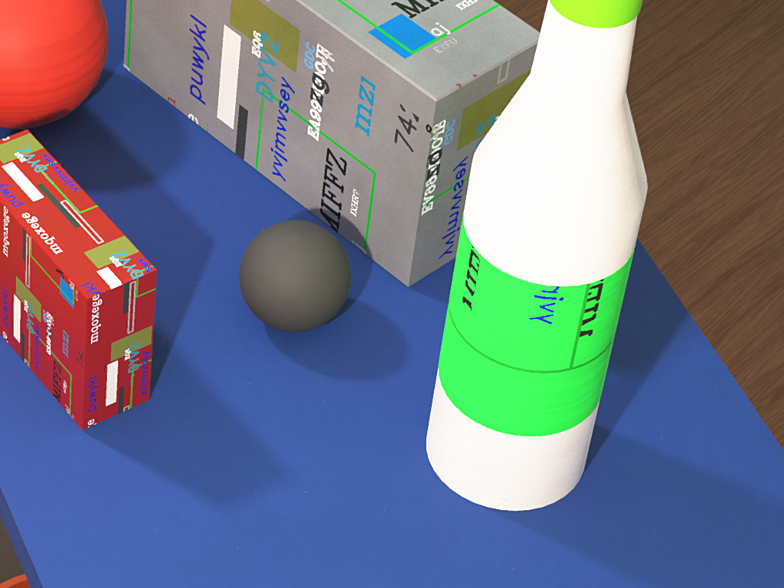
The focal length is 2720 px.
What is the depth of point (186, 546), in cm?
96.8
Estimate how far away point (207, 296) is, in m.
1.059
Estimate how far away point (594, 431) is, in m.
1.029
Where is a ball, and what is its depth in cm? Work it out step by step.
Location: (295, 276)
Edge pixels: (270, 326), (319, 226)
Size in pixels = √((319 - 270)² + (326 - 226)²) = 111 px
True size ≈ 4.2 cm
Depth = focal length × true size / size in pixels = 2720 × 4.2 / 111 = 102.9 cm
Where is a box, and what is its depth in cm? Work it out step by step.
Location: (71, 288)
Edge pixels: (78, 184), (78, 425)
Size in pixels = 425 - 184 = 241 px
True size ≈ 8.8 cm
Depth = focal length × true size / size in pixels = 2720 × 8.8 / 241 = 99.3 cm
